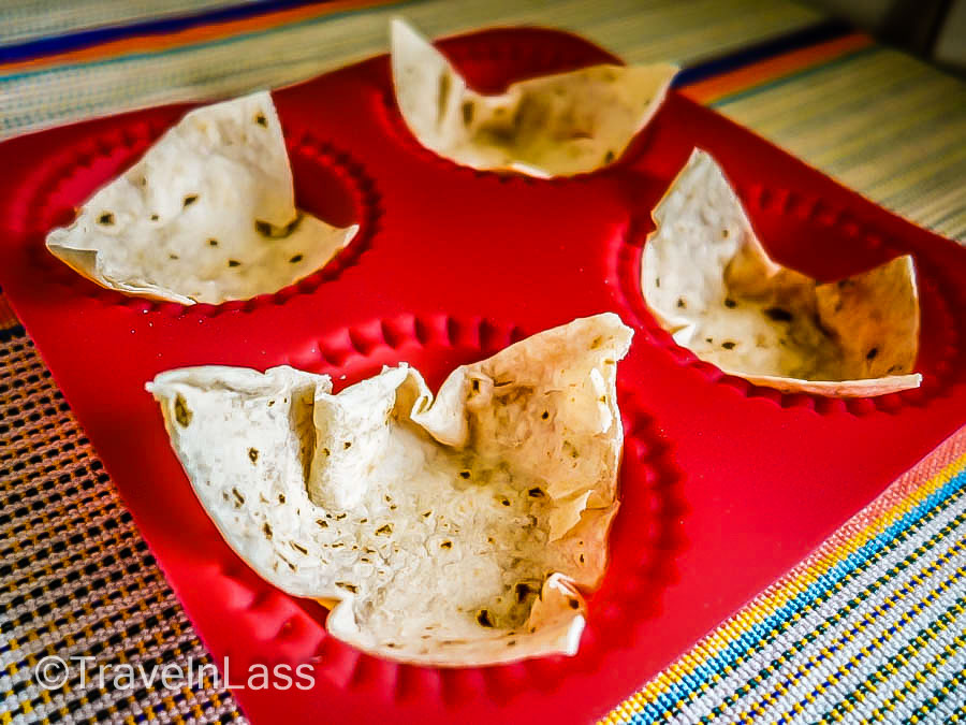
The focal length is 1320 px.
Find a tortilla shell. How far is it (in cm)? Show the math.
Pixel: (418, 490)
Opposite edges: (186, 468), (615, 507)
Span in the image = √((615 - 186)² + (507 - 468)²) = 431 px
True span ≈ 9.5 cm
Distance from the camera = focal length · true span / span in the image = 1320 · 9.5 / 431 = 29.1 cm
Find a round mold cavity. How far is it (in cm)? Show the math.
Pixel: (627, 537)
Opposite edges: (224, 563), (678, 534)
Span in the image = √((678 - 224)² + (563 - 534)²) = 455 px
True span ≈ 9.8 cm
Distance from the camera = focal length · true span / span in the image = 1320 · 9.8 / 455 = 28.4 cm
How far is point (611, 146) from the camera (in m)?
0.38
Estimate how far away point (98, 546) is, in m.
0.29
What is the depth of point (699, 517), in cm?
29.0
